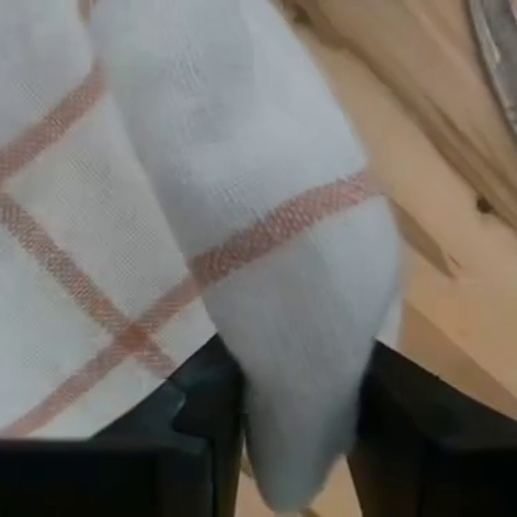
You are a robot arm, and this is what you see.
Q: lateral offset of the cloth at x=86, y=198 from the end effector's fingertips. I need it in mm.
65 millimeters left.
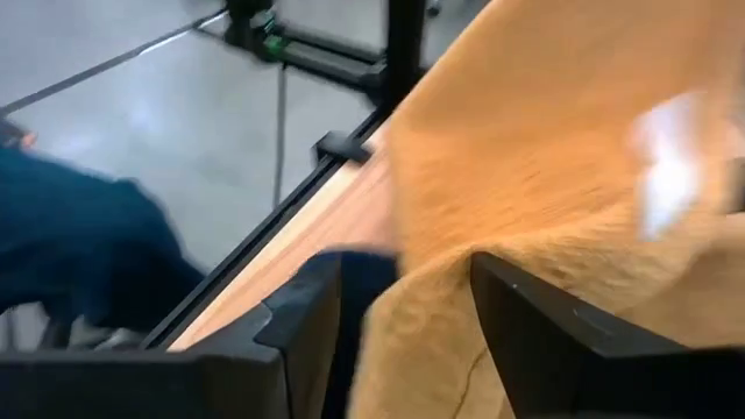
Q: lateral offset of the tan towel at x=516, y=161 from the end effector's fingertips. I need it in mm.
42 millimeters right.
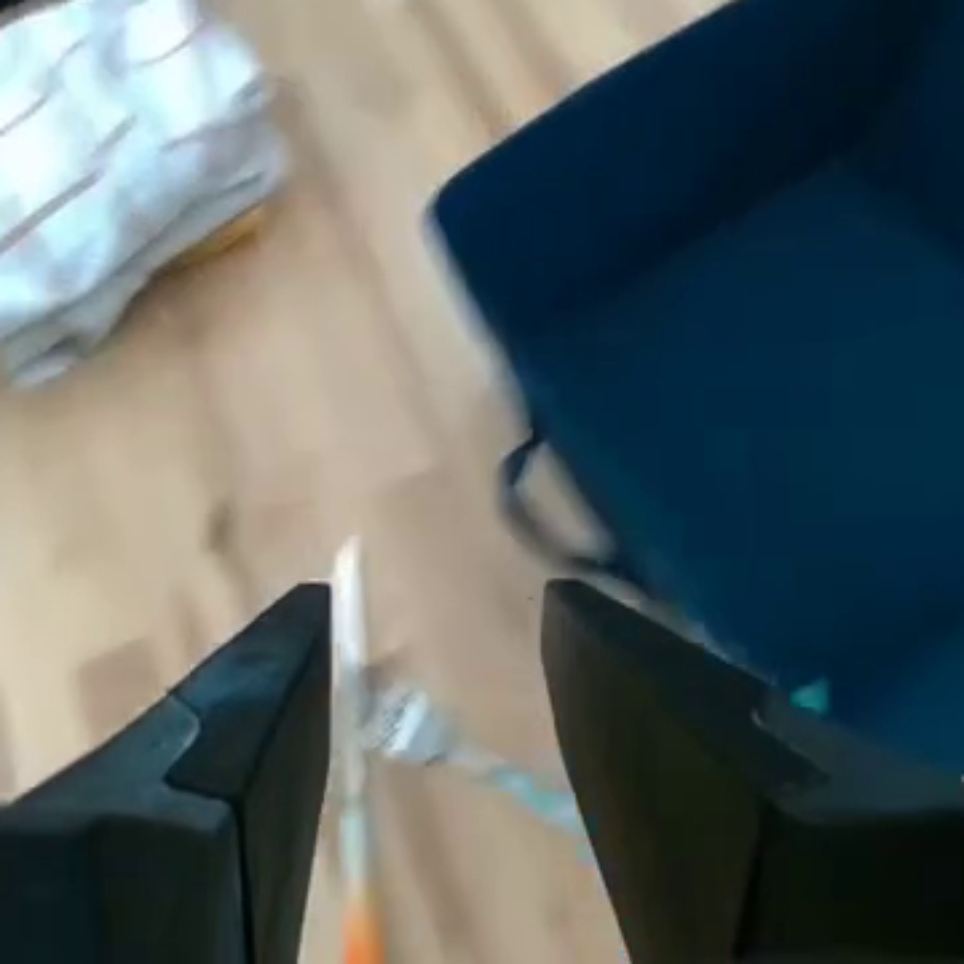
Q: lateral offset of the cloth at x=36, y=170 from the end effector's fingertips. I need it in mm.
185 millimeters left.
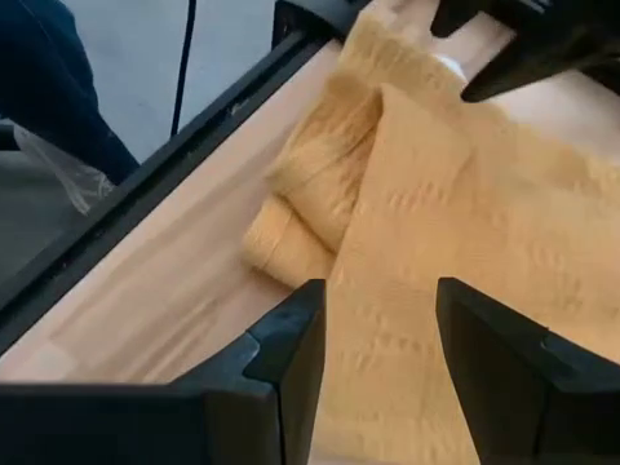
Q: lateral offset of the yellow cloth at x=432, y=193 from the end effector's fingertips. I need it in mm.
32 millimeters right.
